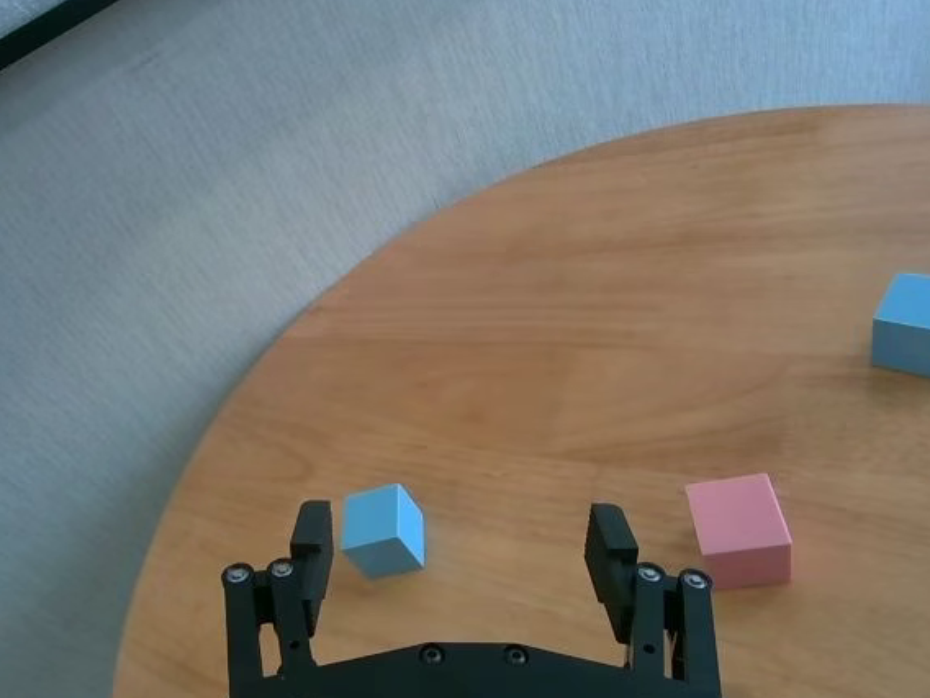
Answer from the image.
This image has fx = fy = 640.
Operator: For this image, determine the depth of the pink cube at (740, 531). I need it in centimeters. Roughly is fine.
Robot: 23
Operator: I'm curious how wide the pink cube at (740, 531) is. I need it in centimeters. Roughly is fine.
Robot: 3
